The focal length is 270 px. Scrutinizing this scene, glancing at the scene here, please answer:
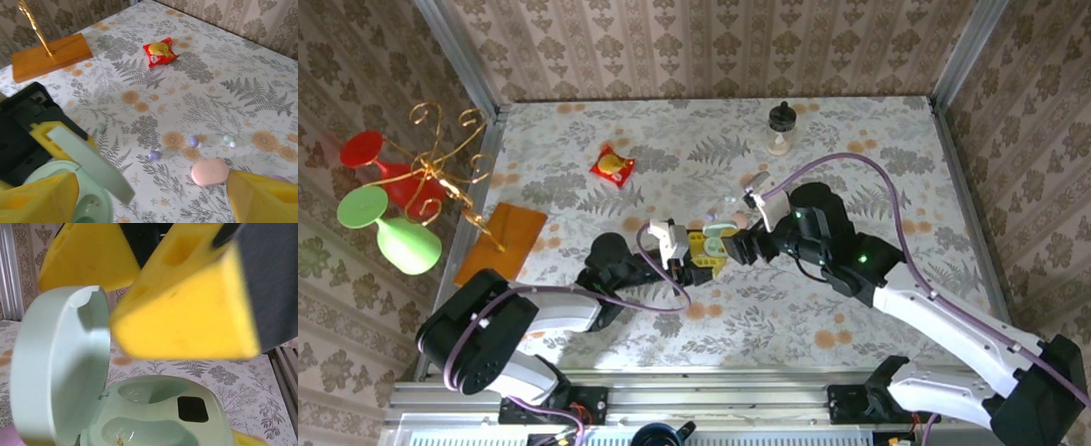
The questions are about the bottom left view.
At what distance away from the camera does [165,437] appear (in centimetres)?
6.9

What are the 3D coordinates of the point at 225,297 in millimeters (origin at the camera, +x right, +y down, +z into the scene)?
(18, -9, 64)

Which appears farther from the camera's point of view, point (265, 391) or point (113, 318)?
point (265, 391)

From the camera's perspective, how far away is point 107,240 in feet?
0.498

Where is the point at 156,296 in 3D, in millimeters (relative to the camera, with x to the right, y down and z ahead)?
(2, -9, 67)

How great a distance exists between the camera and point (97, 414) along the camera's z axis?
2.87 inches

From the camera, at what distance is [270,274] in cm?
6.8

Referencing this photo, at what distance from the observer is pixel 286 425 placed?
15.54 inches

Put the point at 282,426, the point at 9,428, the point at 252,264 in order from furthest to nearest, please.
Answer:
the point at 282,426, the point at 9,428, the point at 252,264

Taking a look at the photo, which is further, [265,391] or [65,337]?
[265,391]

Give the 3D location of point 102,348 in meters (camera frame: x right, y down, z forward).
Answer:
(-0.016, 0.005, 0.098)

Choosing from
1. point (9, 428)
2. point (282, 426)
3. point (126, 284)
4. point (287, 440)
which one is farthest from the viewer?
point (282, 426)

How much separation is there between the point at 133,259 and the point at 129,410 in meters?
0.110

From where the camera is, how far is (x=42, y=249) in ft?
2.413

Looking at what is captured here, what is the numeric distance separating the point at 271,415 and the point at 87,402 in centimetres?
40.9

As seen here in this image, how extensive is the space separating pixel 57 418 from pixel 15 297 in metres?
0.825

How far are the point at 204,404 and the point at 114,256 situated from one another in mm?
107

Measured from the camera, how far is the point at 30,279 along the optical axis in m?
0.776

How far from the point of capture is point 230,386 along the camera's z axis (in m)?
0.491

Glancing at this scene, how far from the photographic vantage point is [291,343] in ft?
2.165

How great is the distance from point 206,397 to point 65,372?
0.139ft
